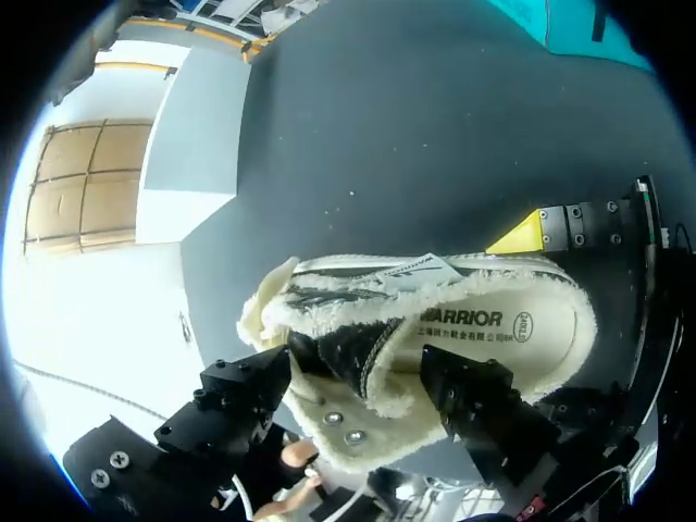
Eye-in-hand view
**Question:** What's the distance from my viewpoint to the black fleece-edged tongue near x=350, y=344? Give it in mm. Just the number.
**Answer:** 110

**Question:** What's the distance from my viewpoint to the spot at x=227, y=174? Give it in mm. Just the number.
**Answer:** 271

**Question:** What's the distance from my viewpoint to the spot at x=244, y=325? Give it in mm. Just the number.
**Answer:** 134

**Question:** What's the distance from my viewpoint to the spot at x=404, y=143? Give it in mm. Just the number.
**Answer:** 151

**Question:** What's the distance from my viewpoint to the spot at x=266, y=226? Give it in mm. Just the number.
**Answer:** 248

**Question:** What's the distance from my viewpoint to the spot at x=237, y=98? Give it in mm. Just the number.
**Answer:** 268

